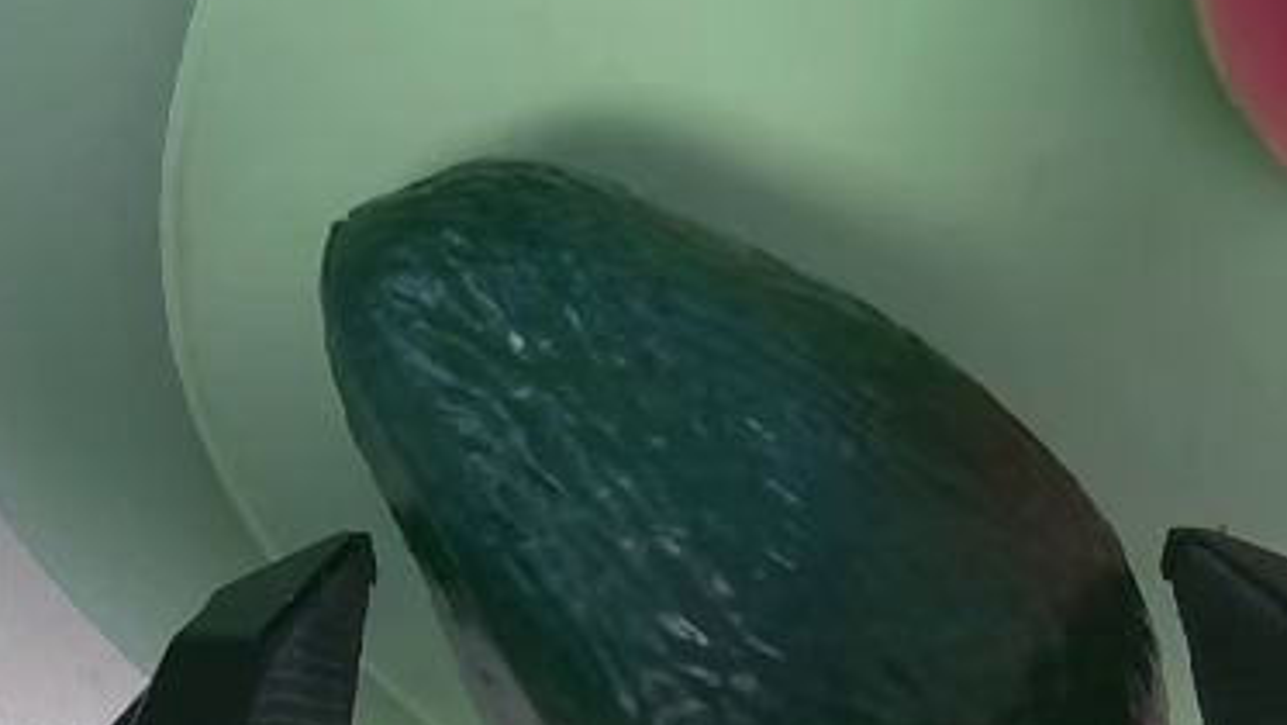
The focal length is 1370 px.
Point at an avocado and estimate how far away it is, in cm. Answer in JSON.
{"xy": [733, 685], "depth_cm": 10.3}
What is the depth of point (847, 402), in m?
0.11
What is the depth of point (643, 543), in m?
0.11
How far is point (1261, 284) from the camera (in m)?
0.16
